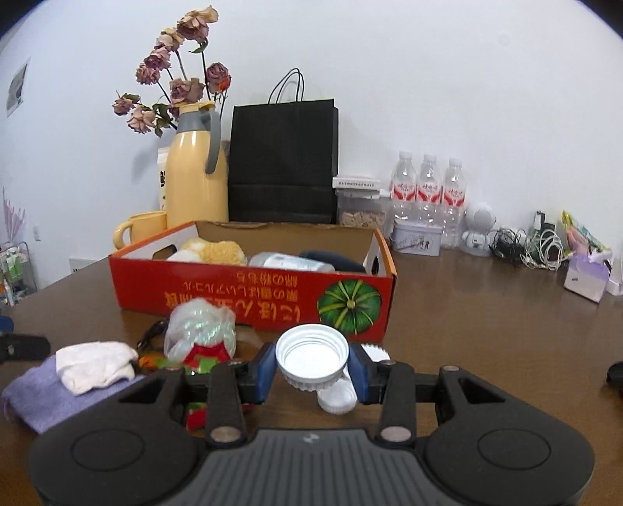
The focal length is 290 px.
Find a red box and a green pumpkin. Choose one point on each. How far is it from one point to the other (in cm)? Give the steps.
Red box: pixel (267, 299), depth ≈ 27.3 cm
Green pumpkin: pixel (349, 306), depth ≈ 26.4 cm
Offset in the image plane ≈ 7.7 cm
Depth offset = 27.3 - 26.4 = 0.9 cm
Straight-line distance = sqrt(offset in the image plane^2 + depth offset^2) = sqrt(7.7^2 + 0.9^2) = 7.8 cm
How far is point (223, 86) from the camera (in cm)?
46.1
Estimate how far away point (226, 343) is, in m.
0.209
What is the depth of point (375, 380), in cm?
9.5
